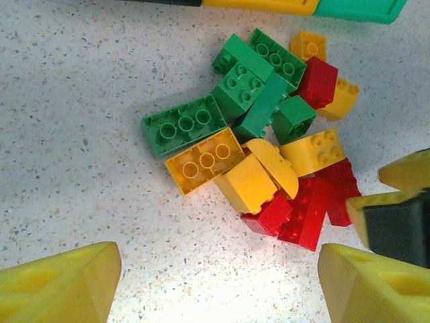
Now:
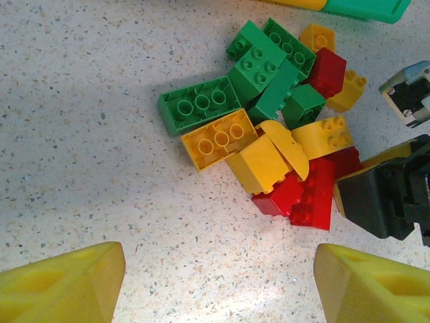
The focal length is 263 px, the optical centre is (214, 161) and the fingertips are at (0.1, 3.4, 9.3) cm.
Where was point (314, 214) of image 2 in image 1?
[304, 232]
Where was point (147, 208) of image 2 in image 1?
[134, 233]
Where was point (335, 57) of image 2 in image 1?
[326, 66]
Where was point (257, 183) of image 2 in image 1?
[244, 205]
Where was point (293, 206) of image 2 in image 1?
[283, 225]
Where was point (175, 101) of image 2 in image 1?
[159, 123]
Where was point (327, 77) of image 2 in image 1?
[317, 88]
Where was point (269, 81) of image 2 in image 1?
[255, 98]
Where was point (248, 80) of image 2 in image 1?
[232, 99]
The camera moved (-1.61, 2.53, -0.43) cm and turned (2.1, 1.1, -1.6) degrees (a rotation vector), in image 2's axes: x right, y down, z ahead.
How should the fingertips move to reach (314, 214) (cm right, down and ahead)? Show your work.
Match in image 1: (304, 232)
Lens distortion: small
With the camera's turn undone = (304, 232) rotated by (-2.1, -1.1, 1.6) degrees = (297, 244)
Parallax in y = 244 − 214 = 30 px
Pixels from centre = 244 − 161 = 83 px
Depth = (focal length × move down − pixels from centre × move ahead) / parallax = (263 × 2.53 − 83 × (-0.43)) / 30 = (665.39 − (-35.69)) / 30 = 701.08 / 30 = 23.4 cm
Right of the camera = (x − centre x) × depth / focal length = (314 − 214) × 23.4 / 263 = 8.9 cm
Down from the camera = (y − centre y) × depth / focal length = (214 − 161) × 23.4 / 263 = 4.7 cm
From the fingertips = (right, down, depth) − fingertips = (8.9, 4.7, 23.4) − (0.1, 3.4, 9.3) = (8.8, 1.3, 14.1) cm
Between the fingers? no
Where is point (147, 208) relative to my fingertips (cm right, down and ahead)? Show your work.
Match in image 1: (134, 233)
Lens distortion: small
With the camera's turn undone = (134, 233) rotated by (-2.1, -1.1, 1.6) degrees = (125, 242)
Parallax in y = 242 − 208 = 34 px
Pixels from centre = 242 − 161 = 81 px
Depth = (focal length × move down − pixels from centre × move ahead) / parallax = (263 × 2.53 − 81 × (-0.43)) / 34 = (665.39 − (-34.83)) / 34 = 700.22 / 34 = 20.6 cm
Right of the camera = (x − centre x) × depth / focal length = (147 − 214) × 20.6 / 263 = -5.2 cm
Down from the camera = (y − centre y) × depth / focal length = (208 − 161) × 20.6 / 263 = 3.7 cm
From the fingertips = (right, down, depth) − fingertips = (-5.2, 3.7, 20.6) − (0.1, 3.4, 9.3) = (-5.3, 0.3, 11.3) cm
Between the fingers? no
